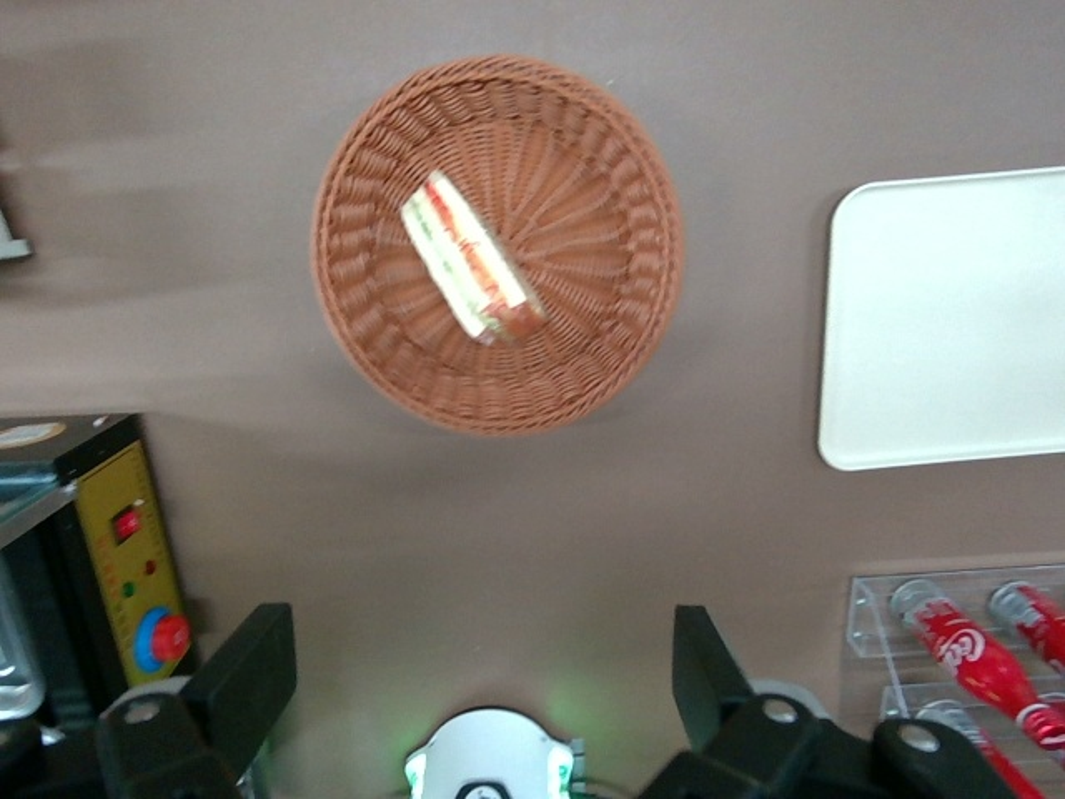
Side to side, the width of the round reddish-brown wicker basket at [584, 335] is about 28.8 centimeters.
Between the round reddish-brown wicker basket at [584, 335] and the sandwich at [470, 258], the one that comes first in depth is the sandwich.
